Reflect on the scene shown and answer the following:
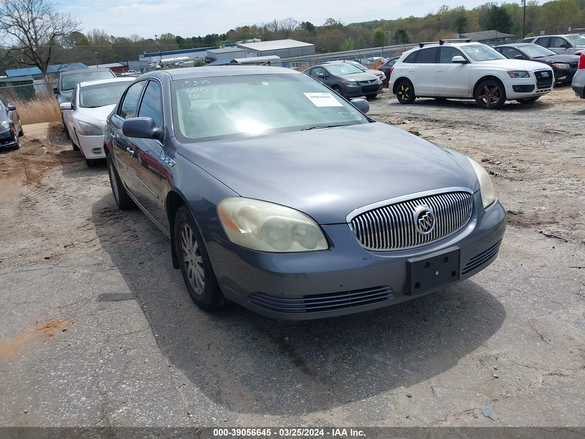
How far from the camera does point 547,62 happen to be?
15.4m

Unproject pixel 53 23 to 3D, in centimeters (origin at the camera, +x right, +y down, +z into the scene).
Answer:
(-1924, -1583, 3881)

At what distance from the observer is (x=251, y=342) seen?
9.77 feet

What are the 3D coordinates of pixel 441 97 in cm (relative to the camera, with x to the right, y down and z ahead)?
(429, -351, 1388)

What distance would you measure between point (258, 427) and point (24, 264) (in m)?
3.36

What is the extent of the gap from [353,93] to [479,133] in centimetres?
801

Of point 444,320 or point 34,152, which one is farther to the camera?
point 34,152

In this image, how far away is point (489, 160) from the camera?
23.8ft

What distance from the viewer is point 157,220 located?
4066 millimetres

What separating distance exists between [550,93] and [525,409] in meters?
14.8

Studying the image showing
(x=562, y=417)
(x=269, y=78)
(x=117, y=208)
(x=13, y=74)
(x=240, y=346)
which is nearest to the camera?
(x=562, y=417)

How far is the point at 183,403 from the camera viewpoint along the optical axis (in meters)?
2.46

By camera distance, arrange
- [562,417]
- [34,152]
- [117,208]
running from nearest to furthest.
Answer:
[562,417], [117,208], [34,152]

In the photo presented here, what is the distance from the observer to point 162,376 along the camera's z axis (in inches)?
106

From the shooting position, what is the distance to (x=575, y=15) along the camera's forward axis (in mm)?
73125

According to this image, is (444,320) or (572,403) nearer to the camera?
(572,403)

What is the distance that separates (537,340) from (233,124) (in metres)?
2.52

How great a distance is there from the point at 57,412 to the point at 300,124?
2.54m

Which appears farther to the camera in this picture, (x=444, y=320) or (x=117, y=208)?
(x=117, y=208)

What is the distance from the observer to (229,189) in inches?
109

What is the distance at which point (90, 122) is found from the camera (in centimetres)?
853

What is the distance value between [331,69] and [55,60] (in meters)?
34.8

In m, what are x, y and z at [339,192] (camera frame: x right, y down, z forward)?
(0.26, -0.15, 2.64)
